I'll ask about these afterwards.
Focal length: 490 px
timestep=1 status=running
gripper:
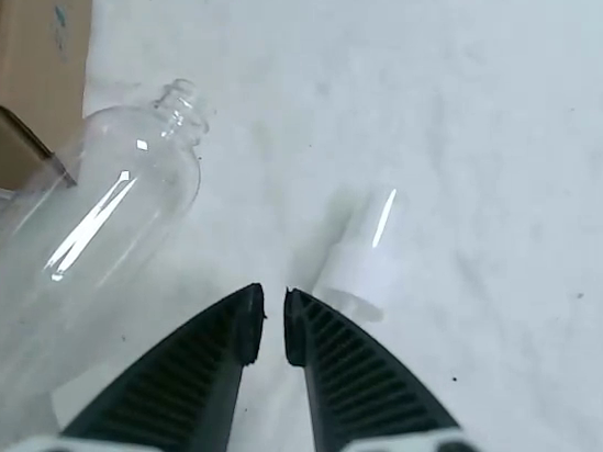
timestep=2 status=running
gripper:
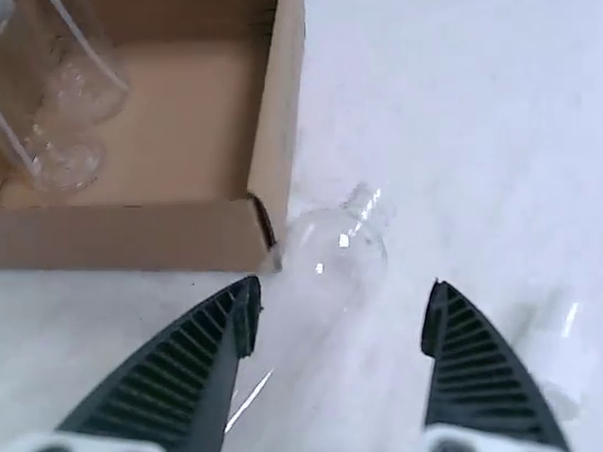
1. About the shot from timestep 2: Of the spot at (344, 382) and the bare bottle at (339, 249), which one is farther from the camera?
The bare bottle at (339, 249).
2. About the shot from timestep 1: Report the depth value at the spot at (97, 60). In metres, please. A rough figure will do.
Approximately 0.20 meters.
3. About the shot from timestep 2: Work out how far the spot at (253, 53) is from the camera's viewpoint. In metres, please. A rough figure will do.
Approximately 0.29 meters.
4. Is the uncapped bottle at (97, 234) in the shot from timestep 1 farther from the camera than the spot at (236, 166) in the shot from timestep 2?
No.
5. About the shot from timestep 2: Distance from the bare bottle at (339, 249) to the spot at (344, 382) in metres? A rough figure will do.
Approximately 0.06 meters.
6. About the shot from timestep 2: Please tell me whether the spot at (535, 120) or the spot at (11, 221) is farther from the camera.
The spot at (535, 120).
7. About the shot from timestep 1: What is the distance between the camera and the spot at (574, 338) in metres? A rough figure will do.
Approximately 0.18 meters.
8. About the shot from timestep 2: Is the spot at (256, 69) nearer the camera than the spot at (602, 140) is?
No.
